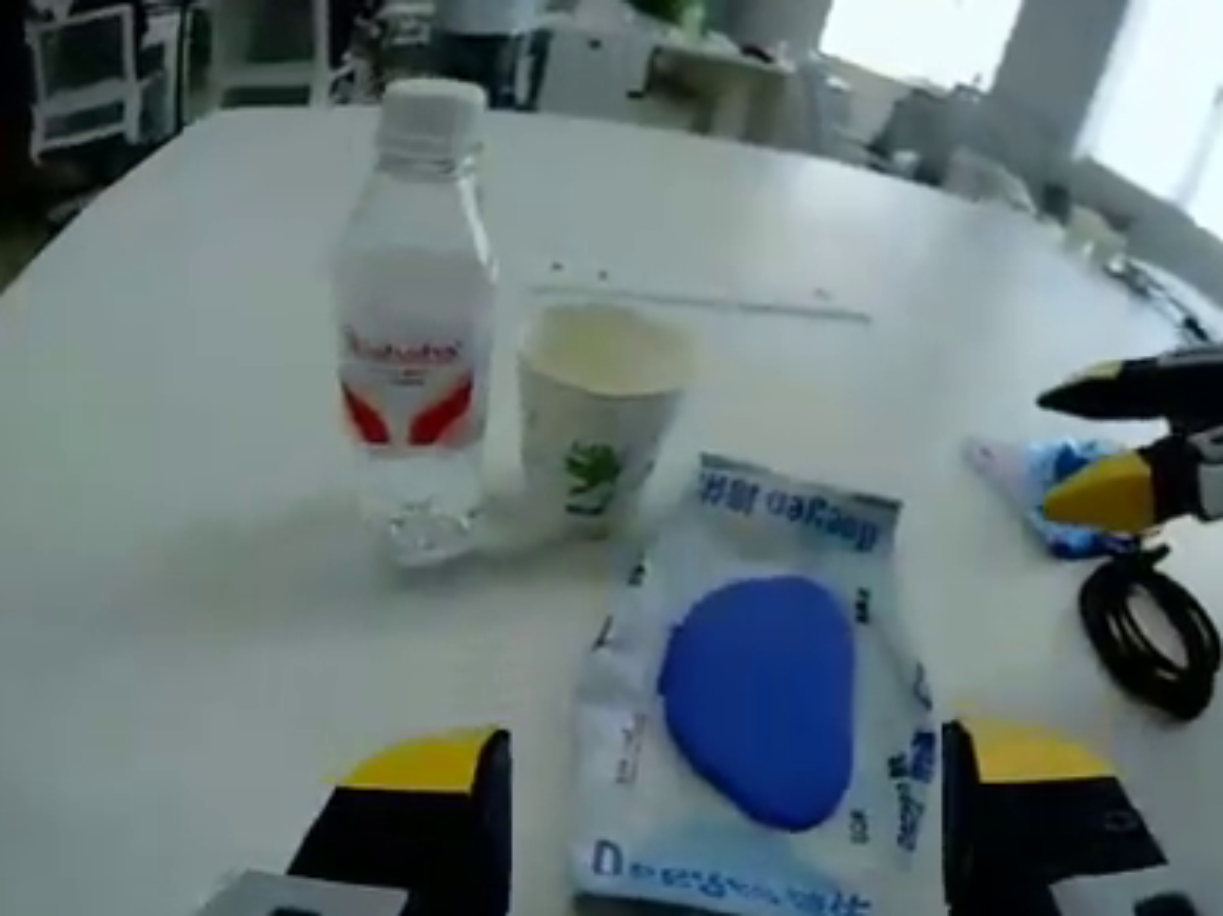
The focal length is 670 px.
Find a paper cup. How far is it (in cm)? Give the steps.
Pixel: (608, 367)
Edge pixels: (542, 526), (625, 311)
Span in the image = √((625 − 542)² + (526 − 311)²) = 230 px
Actual span ≈ 9.8 cm
Depth = focal length × actual span / span in the image = 670 × 9.8 / 230 = 28.5 cm
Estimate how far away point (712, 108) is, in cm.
342.1
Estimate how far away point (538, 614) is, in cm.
24.8
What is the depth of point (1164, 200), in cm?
199.7
